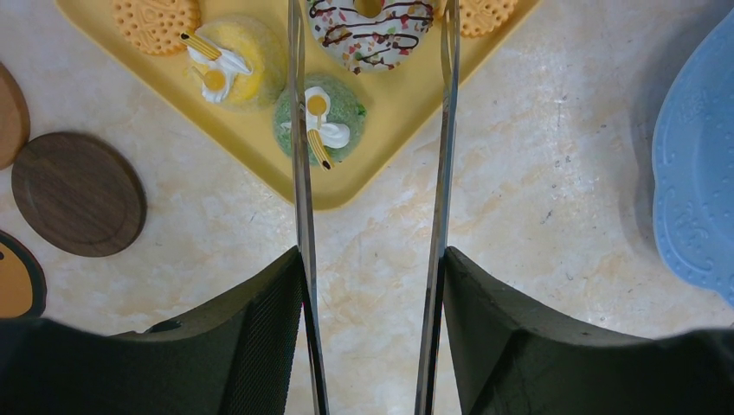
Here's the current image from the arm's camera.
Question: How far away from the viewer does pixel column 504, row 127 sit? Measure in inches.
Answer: 9.3

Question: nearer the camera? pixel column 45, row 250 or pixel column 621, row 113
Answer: pixel column 621, row 113

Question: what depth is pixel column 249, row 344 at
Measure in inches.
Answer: 3.1

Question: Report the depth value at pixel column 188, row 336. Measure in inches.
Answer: 2.4

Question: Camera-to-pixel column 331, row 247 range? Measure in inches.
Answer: 10.5

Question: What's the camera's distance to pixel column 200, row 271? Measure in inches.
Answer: 11.0

